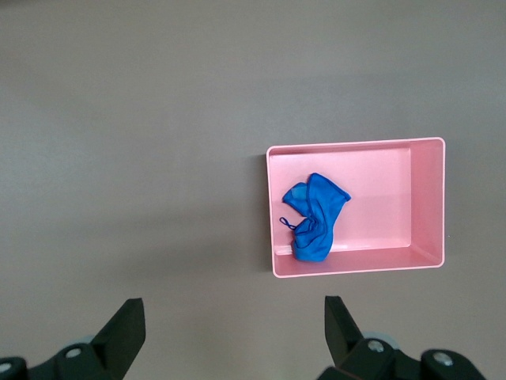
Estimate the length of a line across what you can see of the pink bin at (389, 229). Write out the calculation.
Real size ≈ 33.1 cm
Edges: (270, 212), (444, 203)
Size in pixels = √((444 - 270)² + (212 - 203)²) = 174 px
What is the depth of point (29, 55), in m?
0.61
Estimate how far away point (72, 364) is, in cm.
9.8
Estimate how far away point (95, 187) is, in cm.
64.2
